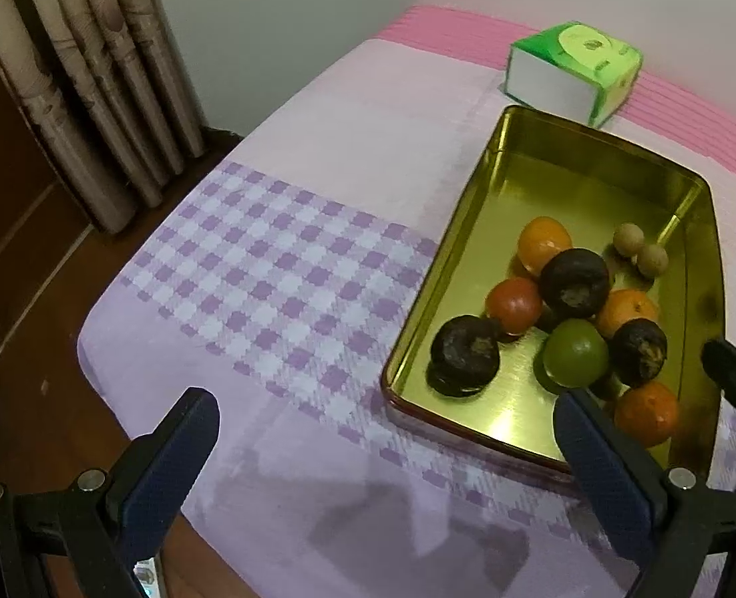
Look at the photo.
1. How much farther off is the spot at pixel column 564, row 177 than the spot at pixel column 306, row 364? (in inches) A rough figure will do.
2 inches more distance.
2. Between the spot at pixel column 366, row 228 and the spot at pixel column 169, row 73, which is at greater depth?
The spot at pixel column 169, row 73 is further.
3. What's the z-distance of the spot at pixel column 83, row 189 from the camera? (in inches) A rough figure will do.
Approximately 32 inches.
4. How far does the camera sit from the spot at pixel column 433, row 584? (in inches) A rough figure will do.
7 inches, roughly.
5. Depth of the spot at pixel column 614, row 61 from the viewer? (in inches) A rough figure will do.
11 inches or so.
